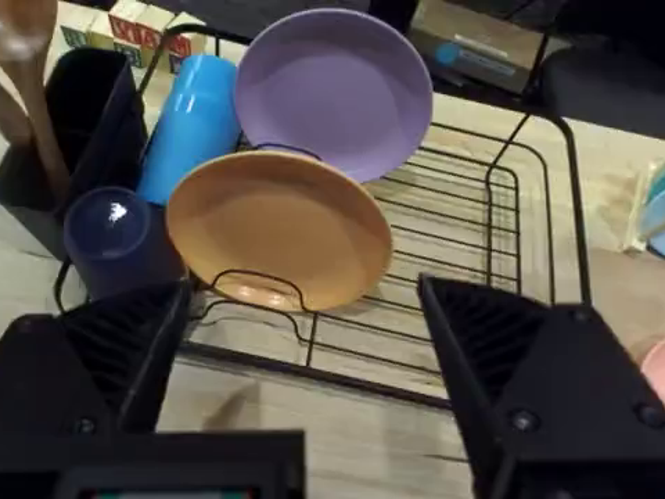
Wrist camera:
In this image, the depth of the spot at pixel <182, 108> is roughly 43.2cm.
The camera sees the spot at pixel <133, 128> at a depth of 43.6cm.
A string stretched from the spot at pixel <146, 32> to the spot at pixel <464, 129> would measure 37.1cm.
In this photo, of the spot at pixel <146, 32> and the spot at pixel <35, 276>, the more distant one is the spot at pixel <146, 32>.
